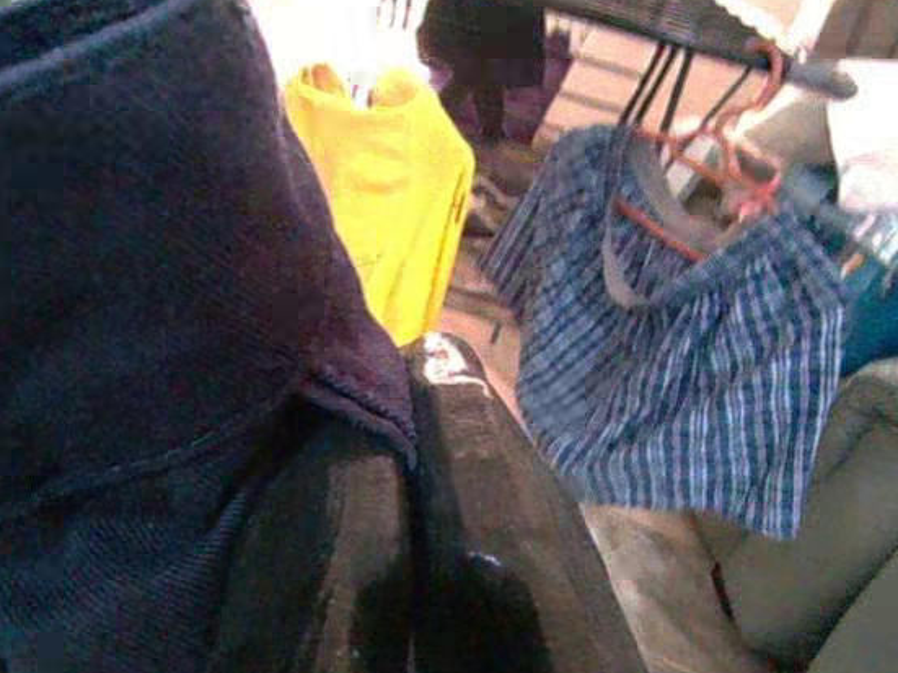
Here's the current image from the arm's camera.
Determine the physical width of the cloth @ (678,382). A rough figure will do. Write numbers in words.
Thirty-five centimetres
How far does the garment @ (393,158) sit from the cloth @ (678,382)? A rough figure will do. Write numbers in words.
Thirty-six centimetres
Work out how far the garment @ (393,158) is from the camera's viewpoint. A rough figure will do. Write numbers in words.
Sixty-three centimetres
